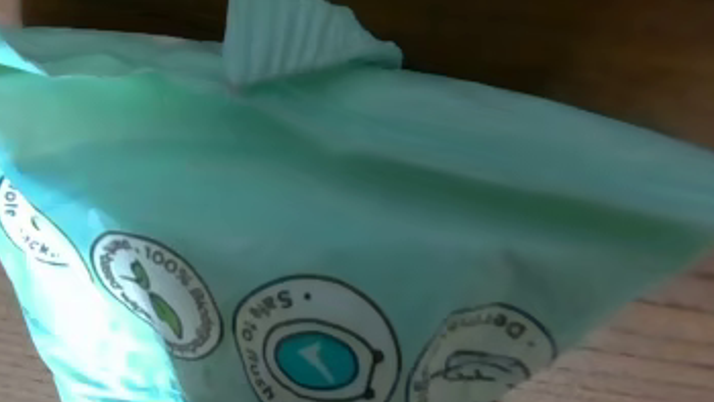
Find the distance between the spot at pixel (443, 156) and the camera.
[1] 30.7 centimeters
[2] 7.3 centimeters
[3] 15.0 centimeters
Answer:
2
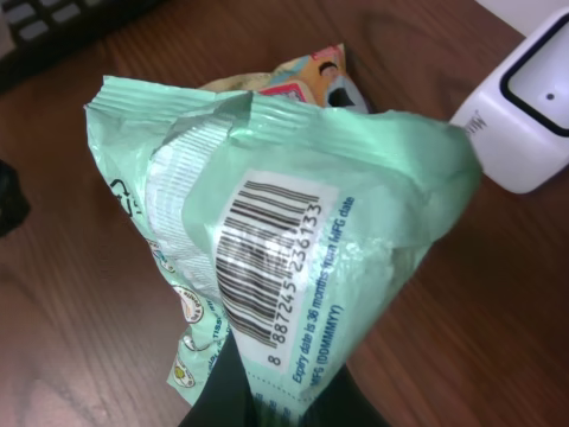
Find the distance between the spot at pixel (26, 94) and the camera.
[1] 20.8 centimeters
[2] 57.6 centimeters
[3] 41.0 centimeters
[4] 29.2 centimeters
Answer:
3
